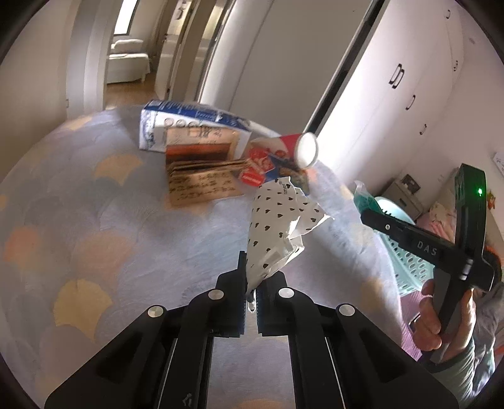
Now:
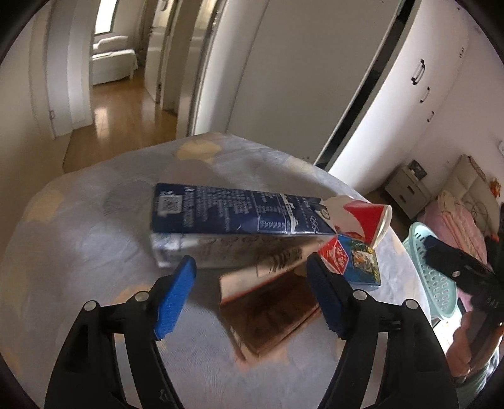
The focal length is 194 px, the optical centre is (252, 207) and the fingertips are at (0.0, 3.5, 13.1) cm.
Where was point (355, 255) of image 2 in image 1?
[282, 169]
